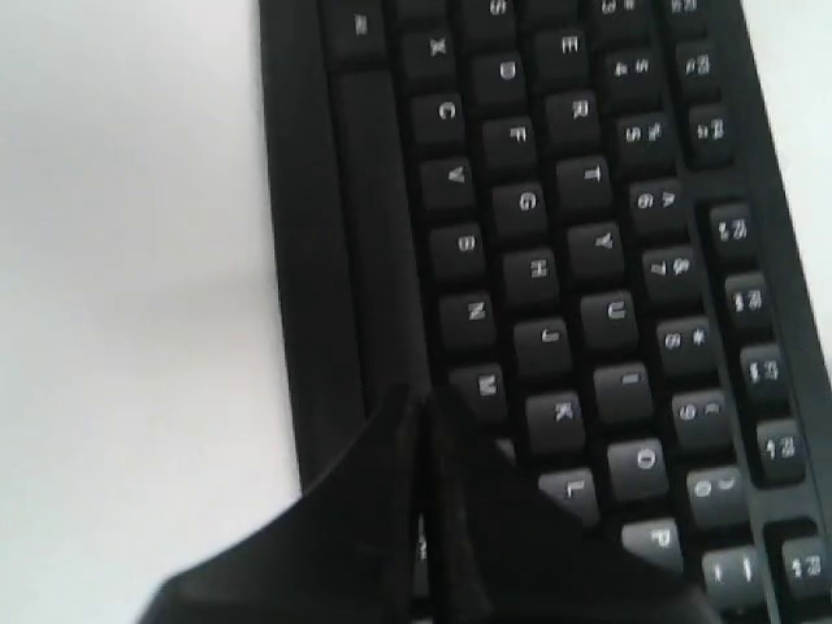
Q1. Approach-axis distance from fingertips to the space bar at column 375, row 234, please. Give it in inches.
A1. Depth-wise, along the approach, the space bar at column 375, row 234 lies in front of the fingers by 2.7 in.

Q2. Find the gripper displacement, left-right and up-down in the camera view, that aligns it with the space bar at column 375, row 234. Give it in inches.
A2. The horizontal and vertical correction to target the space bar at column 375, row 234 is 0.5 in left and 1.0 in up.

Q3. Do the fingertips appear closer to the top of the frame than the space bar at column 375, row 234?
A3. No.

